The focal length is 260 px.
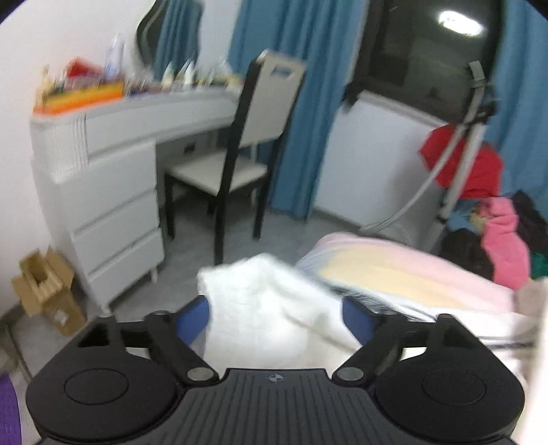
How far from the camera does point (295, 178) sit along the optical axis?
158.4 cm

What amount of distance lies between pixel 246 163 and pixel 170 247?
58.9cm

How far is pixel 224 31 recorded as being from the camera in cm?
117.5

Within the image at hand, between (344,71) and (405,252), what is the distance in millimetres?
1188

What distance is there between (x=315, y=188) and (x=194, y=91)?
965mm

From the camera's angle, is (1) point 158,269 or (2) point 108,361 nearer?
(2) point 108,361

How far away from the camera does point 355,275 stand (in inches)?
14.28

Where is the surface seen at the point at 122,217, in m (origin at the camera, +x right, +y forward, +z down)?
(-0.522, 0.743, -0.074)

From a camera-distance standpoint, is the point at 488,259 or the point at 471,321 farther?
the point at 488,259

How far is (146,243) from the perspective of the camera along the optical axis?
895mm

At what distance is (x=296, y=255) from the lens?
1.399 meters

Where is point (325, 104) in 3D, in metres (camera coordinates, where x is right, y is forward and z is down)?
(0.259, 1.272, -0.751)

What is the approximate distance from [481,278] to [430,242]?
0.633 meters

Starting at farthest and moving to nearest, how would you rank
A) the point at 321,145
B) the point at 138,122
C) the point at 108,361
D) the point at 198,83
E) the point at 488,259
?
the point at 321,145
the point at 198,83
the point at 488,259
the point at 138,122
the point at 108,361

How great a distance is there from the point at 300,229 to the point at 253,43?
4.033ft

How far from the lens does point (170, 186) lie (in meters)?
1.130

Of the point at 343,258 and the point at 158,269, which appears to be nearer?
the point at 343,258

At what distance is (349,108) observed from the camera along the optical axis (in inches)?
52.18

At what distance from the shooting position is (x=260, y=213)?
1381 millimetres

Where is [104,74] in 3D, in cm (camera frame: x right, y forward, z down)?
(-59.9, 58.9, -56.8)

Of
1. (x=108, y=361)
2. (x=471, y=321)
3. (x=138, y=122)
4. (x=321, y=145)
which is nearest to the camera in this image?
(x=108, y=361)

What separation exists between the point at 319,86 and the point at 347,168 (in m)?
0.534

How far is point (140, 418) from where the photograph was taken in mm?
41
